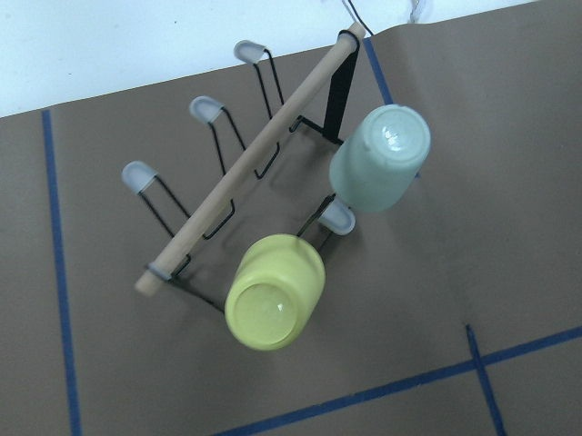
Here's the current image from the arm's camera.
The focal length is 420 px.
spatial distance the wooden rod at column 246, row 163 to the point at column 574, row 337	39 centimetres.
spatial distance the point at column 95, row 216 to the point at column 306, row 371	28 centimetres.
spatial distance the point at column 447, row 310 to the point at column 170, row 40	55 centimetres.
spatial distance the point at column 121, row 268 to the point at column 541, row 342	45 centimetres.
